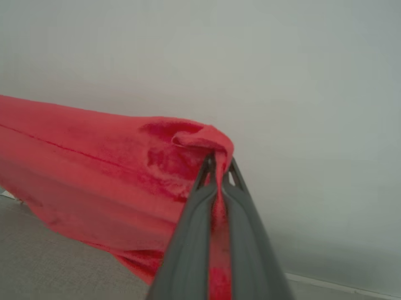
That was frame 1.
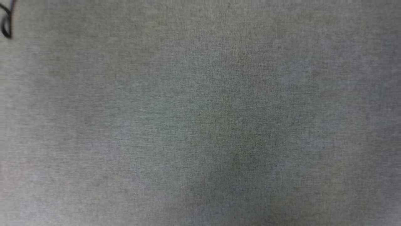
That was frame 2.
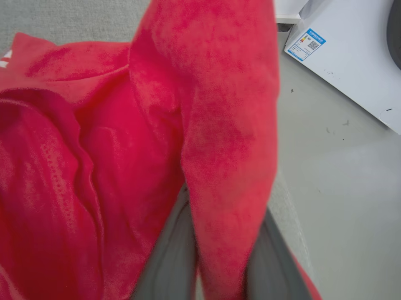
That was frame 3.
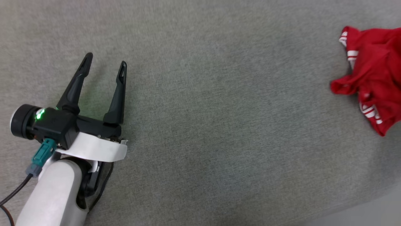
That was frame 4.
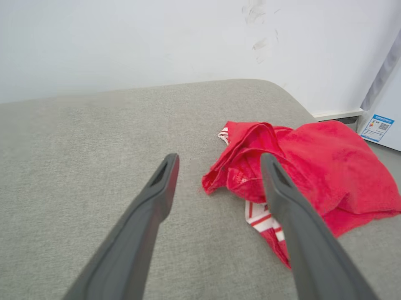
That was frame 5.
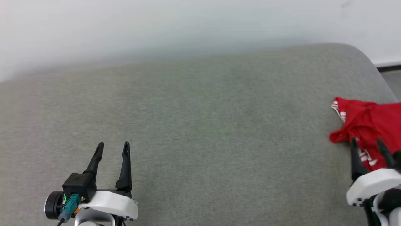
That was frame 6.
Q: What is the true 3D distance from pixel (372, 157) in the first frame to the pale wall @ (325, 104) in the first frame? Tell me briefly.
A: About 4 inches, straight-line.
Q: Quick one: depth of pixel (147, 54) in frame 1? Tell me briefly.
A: Pixel (147, 54) in frame 1 sits about 11 inches away.
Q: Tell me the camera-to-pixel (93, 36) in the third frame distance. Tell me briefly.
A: I'd estimate 7 inches.
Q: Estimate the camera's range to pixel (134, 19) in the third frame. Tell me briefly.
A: 7 inches or so.
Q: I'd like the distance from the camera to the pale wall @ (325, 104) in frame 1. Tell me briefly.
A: 9 inches from the camera.
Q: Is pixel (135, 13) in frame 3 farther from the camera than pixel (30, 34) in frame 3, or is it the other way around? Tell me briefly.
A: That would be pixel (135, 13) in frame 3.
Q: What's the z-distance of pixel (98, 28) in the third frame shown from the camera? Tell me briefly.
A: 7 inches.
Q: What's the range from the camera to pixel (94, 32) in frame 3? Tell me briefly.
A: I'd say 7 inches.
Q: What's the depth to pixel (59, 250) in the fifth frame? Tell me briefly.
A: Around 8 inches.
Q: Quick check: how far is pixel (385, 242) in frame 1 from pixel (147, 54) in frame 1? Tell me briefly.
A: Straight line: 19 inches.
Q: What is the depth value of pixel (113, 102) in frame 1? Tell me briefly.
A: I'd say 11 inches.
